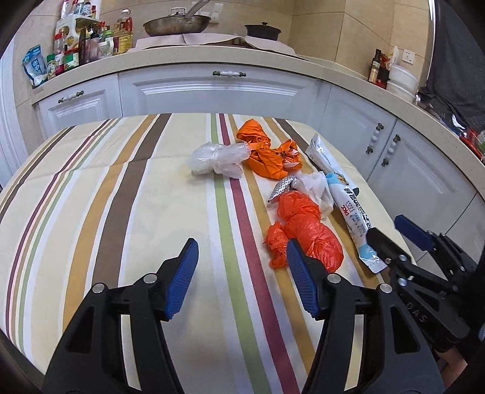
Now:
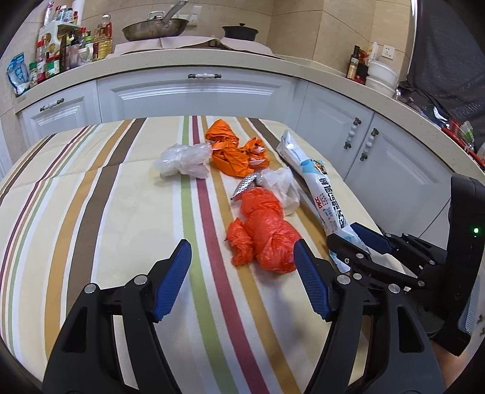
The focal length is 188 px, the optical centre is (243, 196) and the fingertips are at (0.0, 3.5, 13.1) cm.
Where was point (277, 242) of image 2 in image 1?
[319, 247]
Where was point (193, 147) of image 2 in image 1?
[228, 146]
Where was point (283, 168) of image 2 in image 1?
[317, 173]
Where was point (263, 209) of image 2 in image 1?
[304, 214]
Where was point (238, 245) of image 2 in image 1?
[279, 249]
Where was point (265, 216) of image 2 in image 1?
[308, 221]
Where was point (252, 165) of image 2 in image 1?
[286, 168]
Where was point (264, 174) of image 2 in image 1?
[301, 178]
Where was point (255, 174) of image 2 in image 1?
[290, 177]
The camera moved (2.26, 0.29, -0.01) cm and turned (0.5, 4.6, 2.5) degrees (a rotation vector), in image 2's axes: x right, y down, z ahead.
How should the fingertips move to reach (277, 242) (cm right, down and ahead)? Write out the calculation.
Same point in image 1: (319, 247)
Lens distortion: too large to triangulate
Estimated depth ≈ 13.0 cm
Right of the camera = (x − centre x) × depth ÷ focal length = (277 − 243) × 13.0 ÷ 188 = 2.4 cm
Down from the camera = (y − centre y) × depth ÷ focal length = (242 − 196) × 13.0 ÷ 188 = 3.2 cm
From the fingertips = (right, down, depth) − fingertips = (2.4, 3.2, 13.0) − (0.0, 3.5, 13.1) = (2.4, -0.3, -0.1) cm
Between the fingers? maybe
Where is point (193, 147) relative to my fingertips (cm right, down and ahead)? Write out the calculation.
Same point in image 1: (228, 146)
Lens distortion: too large to triangulate
Estimated depth ≈ 19.8 cm
Right of the camera ≈ -5.6 cm
Down from the camera ≈ -5.4 cm
From the fingertips = (right, down, depth) − fingertips = (-5.6, -5.4, 19.8) − (0.0, 3.5, 13.1) = (-5.6, -8.9, 6.7) cm
Between the fingers? no
